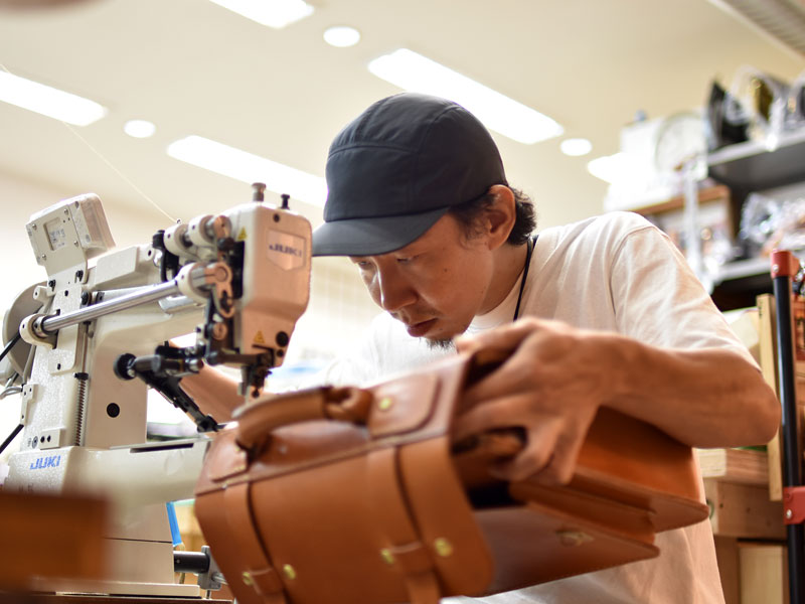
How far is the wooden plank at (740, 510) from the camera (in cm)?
247.1
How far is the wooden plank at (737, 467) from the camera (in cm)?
230.9
